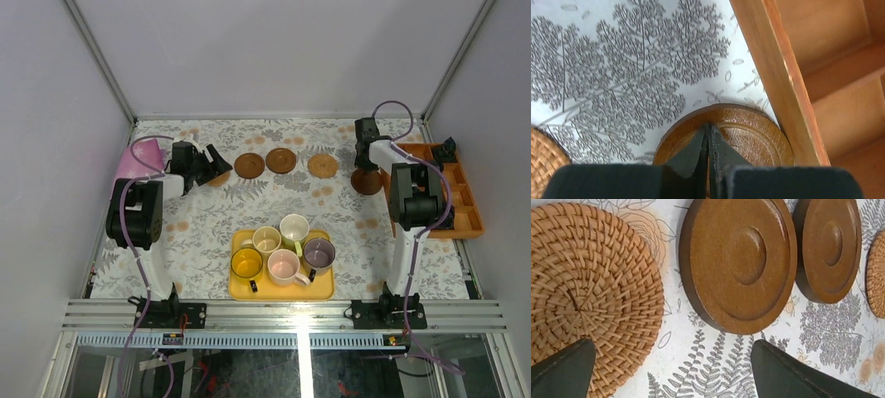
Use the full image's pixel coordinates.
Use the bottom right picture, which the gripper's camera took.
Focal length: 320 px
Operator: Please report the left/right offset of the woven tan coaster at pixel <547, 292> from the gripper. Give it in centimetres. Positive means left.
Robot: 5.6
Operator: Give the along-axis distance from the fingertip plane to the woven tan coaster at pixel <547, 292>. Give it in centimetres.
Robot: 1.5
